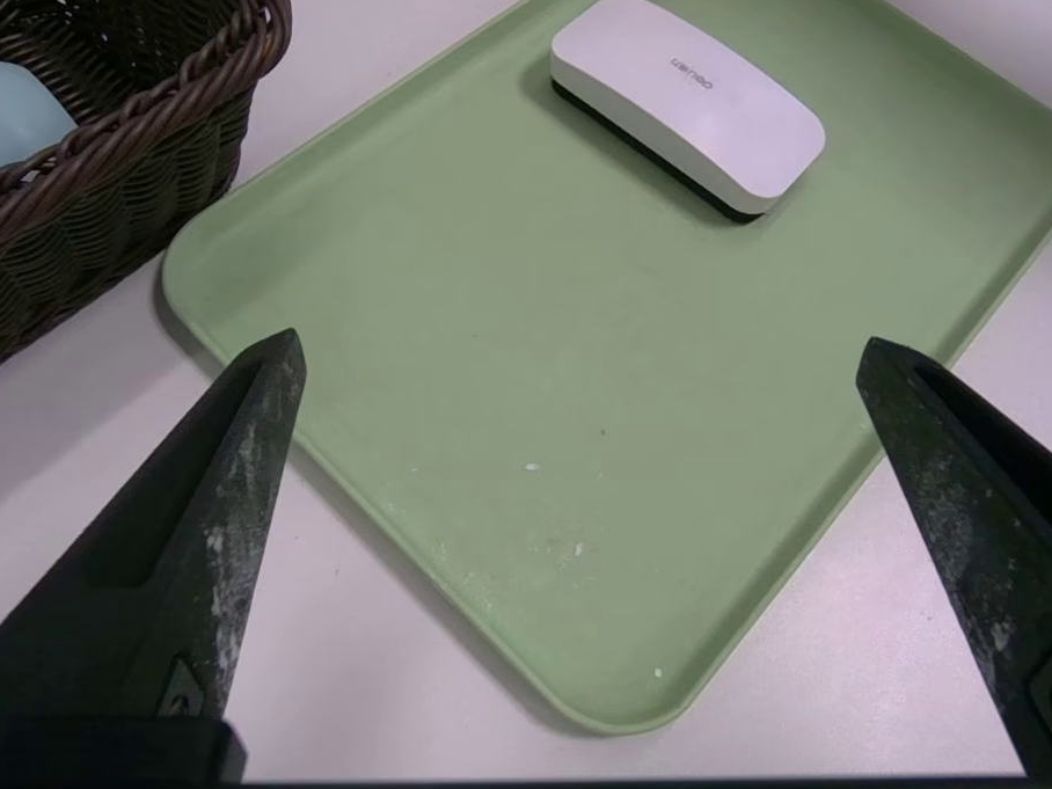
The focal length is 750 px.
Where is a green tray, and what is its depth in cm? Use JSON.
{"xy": [585, 425], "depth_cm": 29.7}
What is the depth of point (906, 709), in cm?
26.3
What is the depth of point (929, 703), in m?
0.27
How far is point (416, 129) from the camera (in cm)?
35.1
